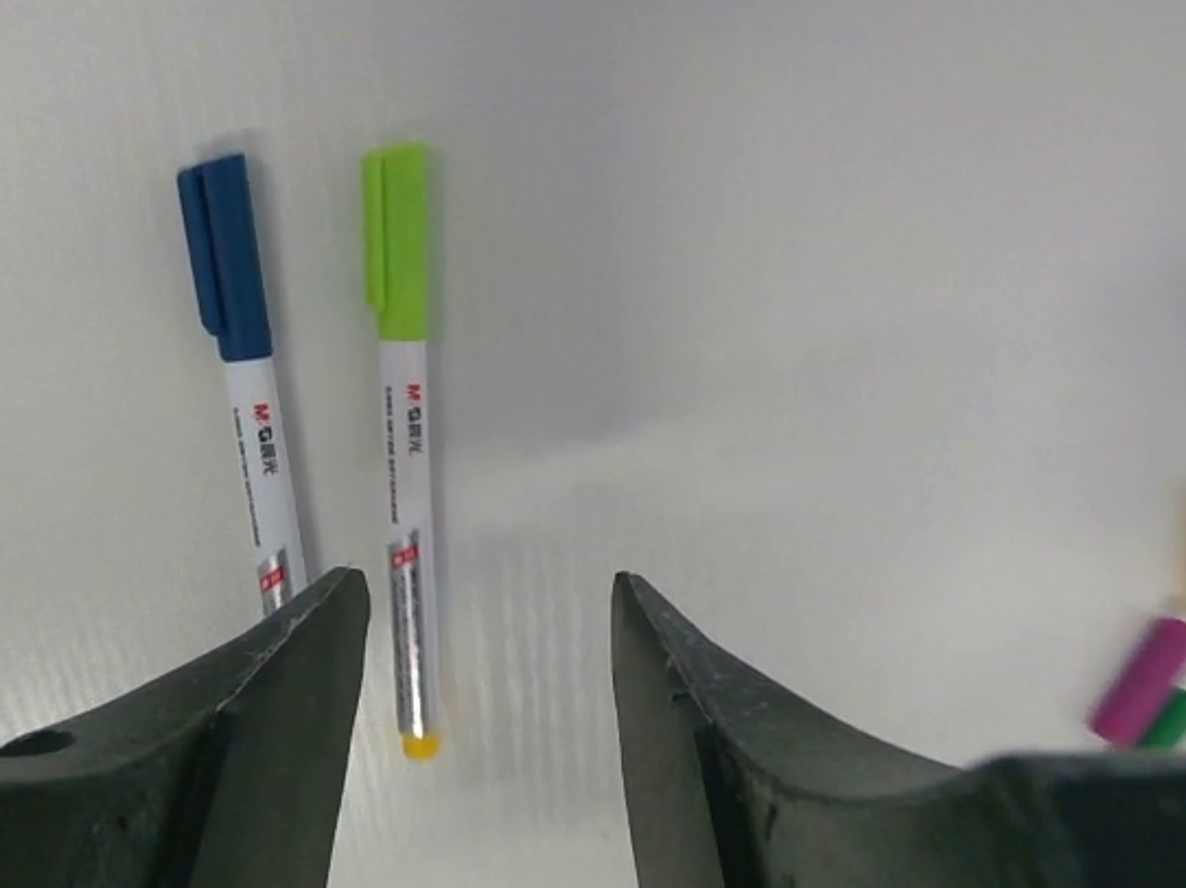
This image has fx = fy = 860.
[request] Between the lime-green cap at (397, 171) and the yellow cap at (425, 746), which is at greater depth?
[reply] yellow cap
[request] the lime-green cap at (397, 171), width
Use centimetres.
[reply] 1.3
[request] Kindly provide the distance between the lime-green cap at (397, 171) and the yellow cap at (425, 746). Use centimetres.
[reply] 13.1
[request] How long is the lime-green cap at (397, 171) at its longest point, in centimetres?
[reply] 4.0
